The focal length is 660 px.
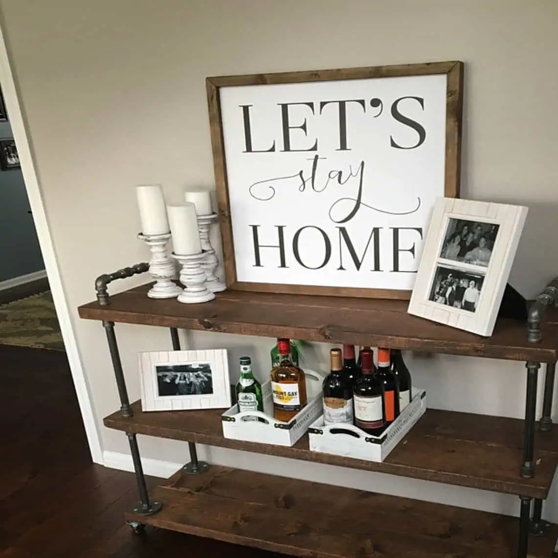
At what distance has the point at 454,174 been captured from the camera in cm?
161

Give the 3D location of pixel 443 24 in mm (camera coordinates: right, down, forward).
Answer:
(393, -607, 1574)

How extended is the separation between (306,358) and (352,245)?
41cm

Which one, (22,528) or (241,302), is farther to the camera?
(22,528)

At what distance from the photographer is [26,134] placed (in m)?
2.21

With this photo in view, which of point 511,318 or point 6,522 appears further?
point 6,522

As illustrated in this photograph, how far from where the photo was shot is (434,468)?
159 centimetres

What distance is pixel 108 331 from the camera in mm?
1938

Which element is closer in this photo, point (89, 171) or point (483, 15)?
point (483, 15)

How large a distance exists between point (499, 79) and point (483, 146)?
0.52 ft

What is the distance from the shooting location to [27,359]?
396cm

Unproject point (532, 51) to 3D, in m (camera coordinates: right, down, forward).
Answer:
(0.58, -0.52, 1.52)

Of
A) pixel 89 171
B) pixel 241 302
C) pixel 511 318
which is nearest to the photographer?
pixel 511 318

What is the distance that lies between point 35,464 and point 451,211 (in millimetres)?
2017

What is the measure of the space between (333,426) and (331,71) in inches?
35.4

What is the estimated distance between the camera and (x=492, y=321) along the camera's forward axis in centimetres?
142

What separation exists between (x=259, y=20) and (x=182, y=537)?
1.60 metres

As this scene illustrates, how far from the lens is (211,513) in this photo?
2037 mm

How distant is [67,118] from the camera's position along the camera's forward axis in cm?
213

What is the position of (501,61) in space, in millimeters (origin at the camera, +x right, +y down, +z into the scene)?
(523, -511, 1550)

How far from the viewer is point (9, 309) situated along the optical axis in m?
5.00

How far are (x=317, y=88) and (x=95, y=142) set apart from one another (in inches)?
31.4

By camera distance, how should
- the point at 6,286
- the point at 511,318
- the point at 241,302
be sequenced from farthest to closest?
the point at 6,286 → the point at 241,302 → the point at 511,318
